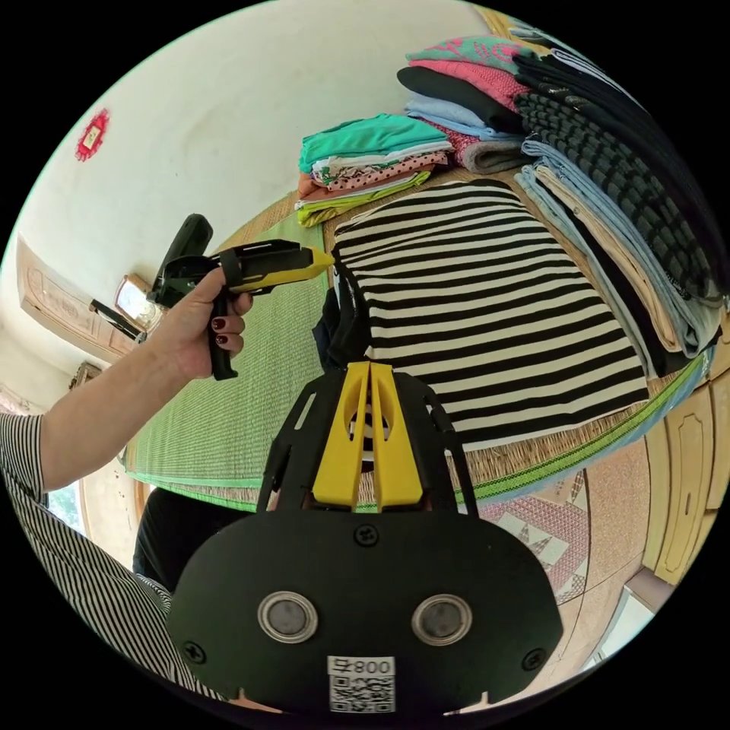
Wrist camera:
what is distance of the surface at (x=512, y=385) to the camera
(Unit: cm) 16.0
How far from the camera would you say the surface at (x=411, y=253) is in cm? 23.3
Is the surface at (x=222, y=217) less than 30 cm from the camera? Yes or no? No.
Please report the distance between the lens and the surface at (x=350, y=188). (Unit: cm) 33.0
Please compute the straight-line distance between the surface at (x=411, y=253) and the surface at (x=329, y=210). (Unit: cm) 32.1
